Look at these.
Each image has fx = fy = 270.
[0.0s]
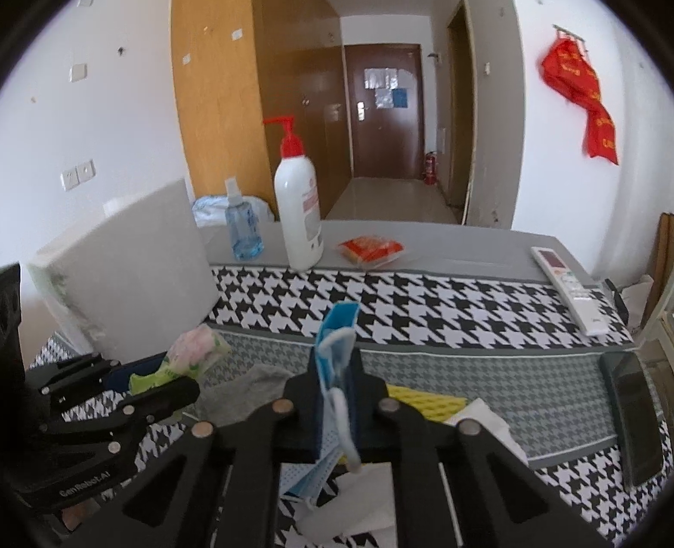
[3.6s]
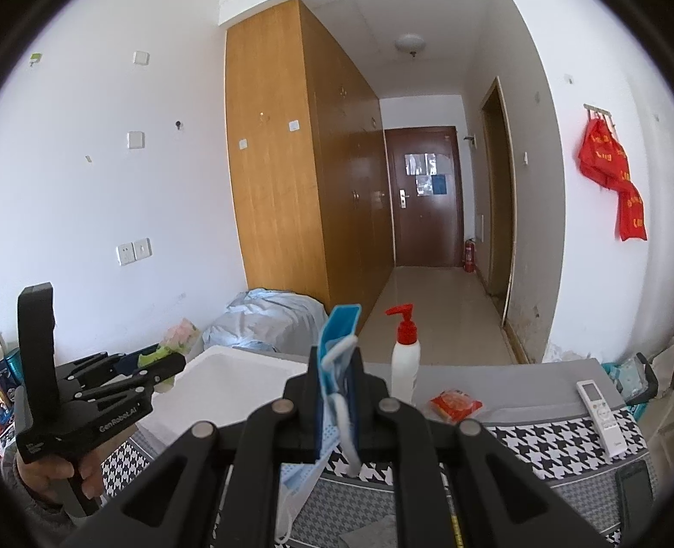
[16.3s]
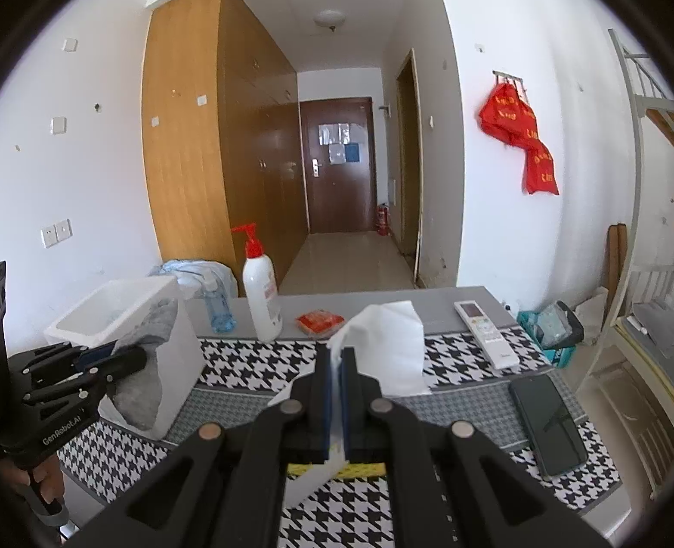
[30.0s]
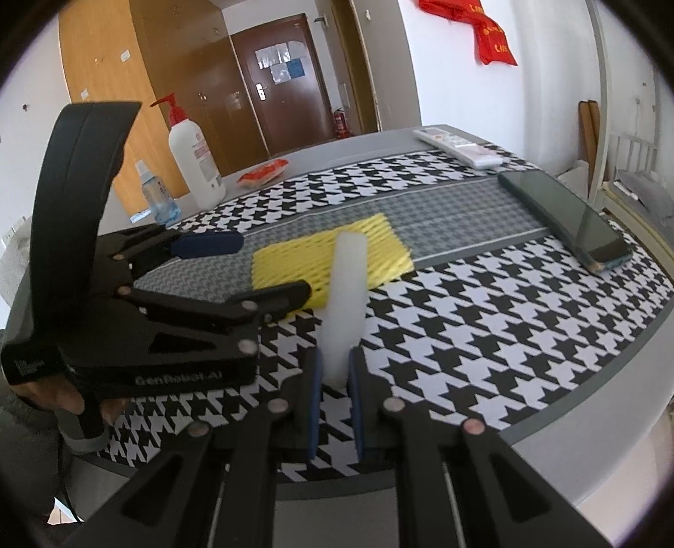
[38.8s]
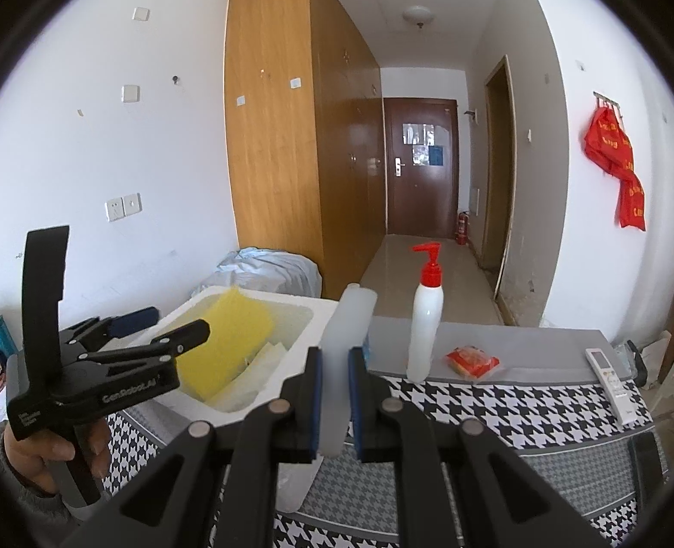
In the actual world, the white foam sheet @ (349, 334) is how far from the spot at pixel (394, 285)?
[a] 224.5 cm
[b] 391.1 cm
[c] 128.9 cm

[a] 224.5 cm

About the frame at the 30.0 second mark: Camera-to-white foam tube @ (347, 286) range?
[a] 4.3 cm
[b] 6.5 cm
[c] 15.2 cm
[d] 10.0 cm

[c] 15.2 cm

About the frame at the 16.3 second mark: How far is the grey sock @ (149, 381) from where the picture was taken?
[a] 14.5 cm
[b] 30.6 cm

[a] 14.5 cm

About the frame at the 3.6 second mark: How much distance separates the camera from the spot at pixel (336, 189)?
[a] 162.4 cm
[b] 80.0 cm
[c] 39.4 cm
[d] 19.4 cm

[a] 162.4 cm

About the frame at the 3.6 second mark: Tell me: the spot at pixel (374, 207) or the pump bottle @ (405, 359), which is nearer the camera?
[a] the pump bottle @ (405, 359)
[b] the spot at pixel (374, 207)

[a] the pump bottle @ (405, 359)

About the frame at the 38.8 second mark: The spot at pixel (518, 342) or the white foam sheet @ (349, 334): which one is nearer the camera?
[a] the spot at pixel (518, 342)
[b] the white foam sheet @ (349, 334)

[b] the white foam sheet @ (349, 334)

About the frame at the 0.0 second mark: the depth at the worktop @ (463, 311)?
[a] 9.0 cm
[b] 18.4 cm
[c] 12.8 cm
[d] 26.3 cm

[d] 26.3 cm

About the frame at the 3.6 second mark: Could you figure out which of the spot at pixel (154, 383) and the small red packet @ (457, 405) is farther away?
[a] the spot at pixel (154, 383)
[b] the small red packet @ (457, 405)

[b] the small red packet @ (457, 405)

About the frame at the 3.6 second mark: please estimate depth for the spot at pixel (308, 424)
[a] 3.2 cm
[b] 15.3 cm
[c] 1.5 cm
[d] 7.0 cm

[d] 7.0 cm

